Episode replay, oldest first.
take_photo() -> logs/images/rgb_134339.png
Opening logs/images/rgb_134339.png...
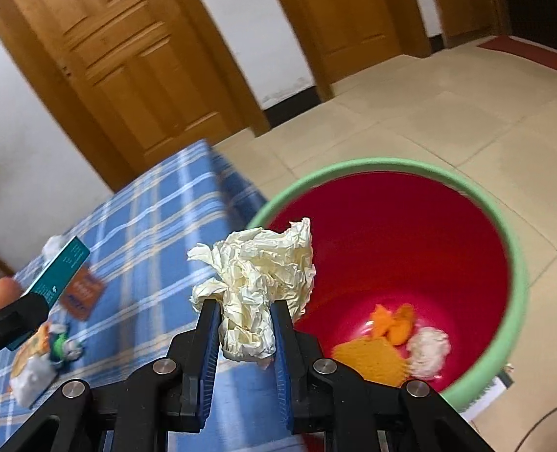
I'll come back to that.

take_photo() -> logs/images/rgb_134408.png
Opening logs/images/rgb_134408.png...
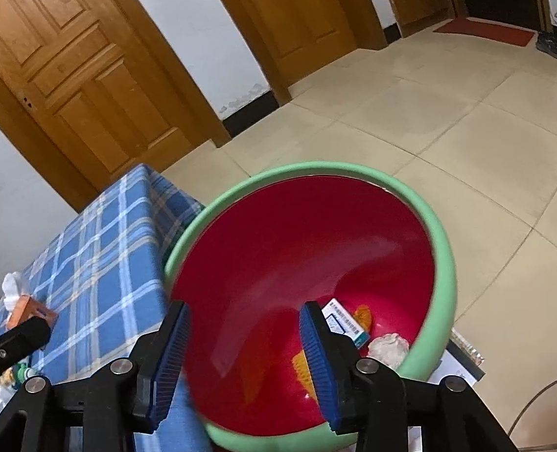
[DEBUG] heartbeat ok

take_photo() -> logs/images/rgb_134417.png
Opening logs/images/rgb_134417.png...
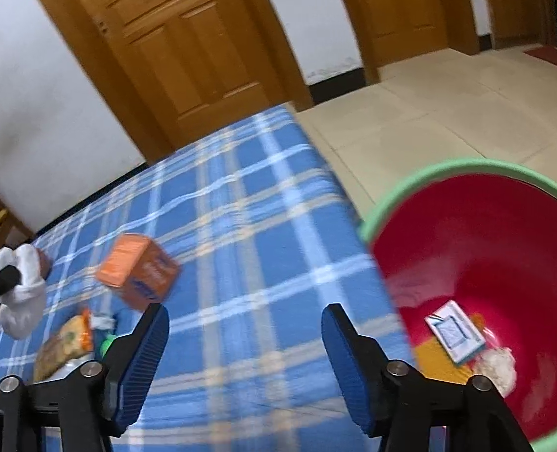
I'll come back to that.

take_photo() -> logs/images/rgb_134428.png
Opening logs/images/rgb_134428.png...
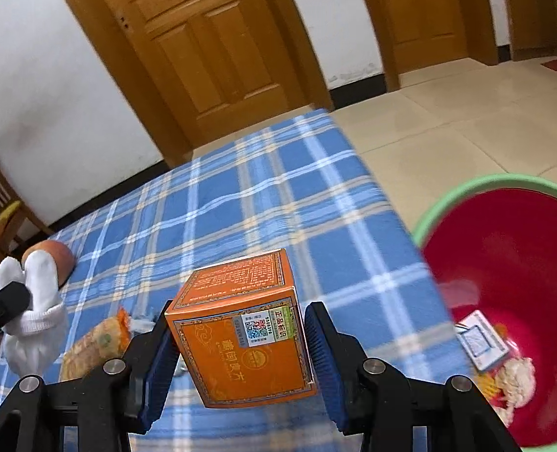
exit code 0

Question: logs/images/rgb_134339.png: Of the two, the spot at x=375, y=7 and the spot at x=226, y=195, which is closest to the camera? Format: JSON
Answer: {"result": "spot at x=226, y=195"}

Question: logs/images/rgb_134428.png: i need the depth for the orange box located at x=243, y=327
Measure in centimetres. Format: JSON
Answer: {"result_cm": 9.0}

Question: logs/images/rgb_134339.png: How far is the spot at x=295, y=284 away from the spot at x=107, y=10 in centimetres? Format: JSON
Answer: {"result_cm": 183.1}

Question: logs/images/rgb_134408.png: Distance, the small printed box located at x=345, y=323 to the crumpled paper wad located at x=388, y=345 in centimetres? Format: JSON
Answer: {"result_cm": 6.7}

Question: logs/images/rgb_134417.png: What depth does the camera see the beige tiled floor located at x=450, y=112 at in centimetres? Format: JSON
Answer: {"result_cm": 116.9}

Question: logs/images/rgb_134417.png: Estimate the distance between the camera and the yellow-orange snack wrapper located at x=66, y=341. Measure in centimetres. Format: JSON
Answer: {"result_cm": 20.1}

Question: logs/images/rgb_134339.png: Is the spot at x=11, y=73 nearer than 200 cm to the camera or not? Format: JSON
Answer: {"result": true}

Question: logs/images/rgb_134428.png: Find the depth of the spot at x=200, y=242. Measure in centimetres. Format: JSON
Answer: {"result_cm": 28.2}

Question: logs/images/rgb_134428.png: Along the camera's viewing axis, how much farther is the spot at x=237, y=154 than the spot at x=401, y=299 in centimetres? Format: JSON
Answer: {"result_cm": 19.8}

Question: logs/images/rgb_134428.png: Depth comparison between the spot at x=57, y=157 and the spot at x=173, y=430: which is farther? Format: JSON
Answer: {"result": "spot at x=57, y=157"}

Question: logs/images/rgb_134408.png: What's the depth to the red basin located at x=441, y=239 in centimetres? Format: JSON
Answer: {"result_cm": 16.5}

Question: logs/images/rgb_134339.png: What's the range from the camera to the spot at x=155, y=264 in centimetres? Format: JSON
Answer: {"result_cm": 27.5}

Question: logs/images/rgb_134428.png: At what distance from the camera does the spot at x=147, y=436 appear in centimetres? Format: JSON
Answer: {"result_cm": 15.9}

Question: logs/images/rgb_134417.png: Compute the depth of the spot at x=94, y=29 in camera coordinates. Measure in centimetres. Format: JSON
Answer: {"result_cm": 115.2}

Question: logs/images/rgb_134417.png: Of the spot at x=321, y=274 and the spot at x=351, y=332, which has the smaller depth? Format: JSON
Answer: {"result": "spot at x=351, y=332"}

